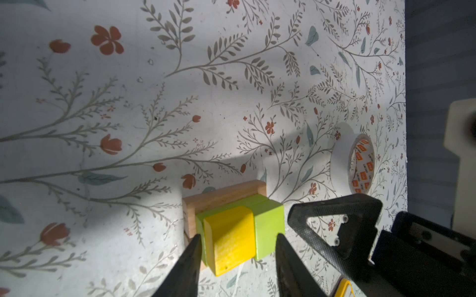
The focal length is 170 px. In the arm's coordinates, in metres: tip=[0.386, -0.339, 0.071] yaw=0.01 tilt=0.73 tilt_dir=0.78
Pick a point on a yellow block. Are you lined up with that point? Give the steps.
Yellow block: at (232, 240)
Spot straight below the gripper: (227, 237)
Offset right in the picture: about 0.003 m
Offset up in the picture: about -0.003 m
Picture right, in the arm's axes = (cos(yaw), sin(yaw)) = (cos(0.01), sin(0.01)) = (1.000, 0.010)
Picture up, in the arm's axes = (-sin(yaw), cos(yaw)) = (-0.010, 1.000)
Move = offset right * picture right + offset up * picture up = 0.003 * (1.000, 0.010) + (-0.003) * (-0.010, 1.000) = (0.003, -0.003) m
New position = tip + move = (0.386, -0.339) + (0.003, -0.003) = (0.389, -0.342) m
Distance to move = sqrt(0.003^2 + (-0.003)^2) = 0.004 m
Lined up (within 0.02 m)? 0.004 < 0.02, so yes
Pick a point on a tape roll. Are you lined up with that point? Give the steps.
Tape roll: at (358, 164)
Spot straight below the gripper: (227, 237)
Offset right in the picture: about 0.278 m
Offset up in the picture: about 0.028 m
Picture right, in the arm's axes = (cos(yaw), sin(yaw)) = (cos(0.01), sin(0.01)) = (1.000, 0.010)
Picture up, in the arm's axes = (-sin(yaw), cos(yaw)) = (-0.010, 1.000)
Move = offset right * picture right + offset up * picture up = 0.278 * (1.000, 0.010) + 0.028 * (-0.010, 1.000) = (0.278, 0.031) m
New position = tip + move = (0.386, -0.339) + (0.278, 0.031) = (0.664, -0.308) m
Distance to move = sqrt(0.278^2 + 0.031^2) = 0.280 m
Lined up (within 0.02 m)? 0.280 >= 0.02, so no
